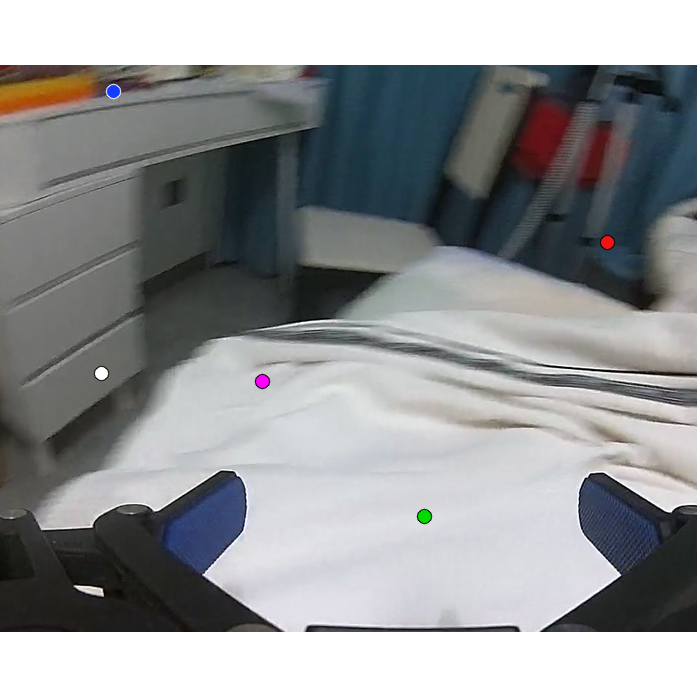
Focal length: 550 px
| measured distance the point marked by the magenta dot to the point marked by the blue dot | 0.946 m |
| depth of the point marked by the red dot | 1.590 m |
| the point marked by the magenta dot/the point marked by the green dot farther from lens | the point marked by the magenta dot |
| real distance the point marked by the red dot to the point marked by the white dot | 1.510 m |
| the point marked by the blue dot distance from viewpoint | 1.044 m |
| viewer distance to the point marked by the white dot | 1.240 m |
